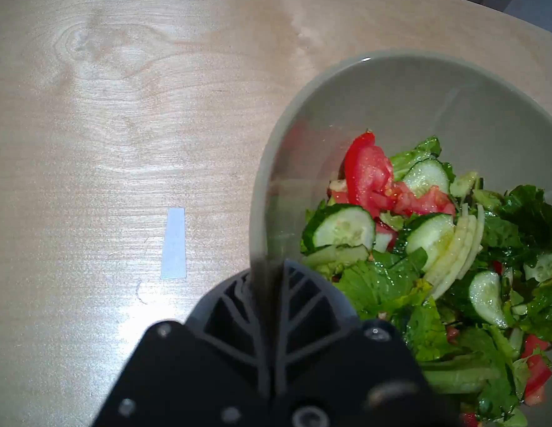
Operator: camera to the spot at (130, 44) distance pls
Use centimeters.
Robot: roughly 24.2 centimeters
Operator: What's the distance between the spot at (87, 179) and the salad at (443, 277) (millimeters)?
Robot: roughly 218 millimeters
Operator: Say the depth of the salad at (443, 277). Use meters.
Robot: roughly 0.138 meters
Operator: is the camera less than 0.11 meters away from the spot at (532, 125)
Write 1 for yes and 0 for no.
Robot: 0
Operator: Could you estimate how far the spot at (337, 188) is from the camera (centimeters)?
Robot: roughly 16.0 centimeters
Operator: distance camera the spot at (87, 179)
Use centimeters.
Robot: roughly 19.3 centimeters
